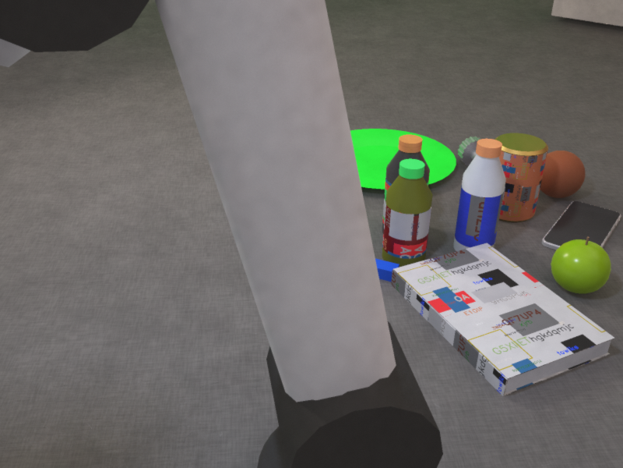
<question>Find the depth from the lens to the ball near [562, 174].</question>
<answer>37.5 in</answer>
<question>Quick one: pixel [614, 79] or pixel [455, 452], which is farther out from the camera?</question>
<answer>pixel [614, 79]</answer>
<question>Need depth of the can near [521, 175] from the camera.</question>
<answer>35.1 in</answer>
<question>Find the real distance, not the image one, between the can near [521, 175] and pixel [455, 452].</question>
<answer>17.5 in</answer>
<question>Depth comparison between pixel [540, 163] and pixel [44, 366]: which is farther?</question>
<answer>pixel [540, 163]</answer>
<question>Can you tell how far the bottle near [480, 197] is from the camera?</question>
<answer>31.8 in</answer>
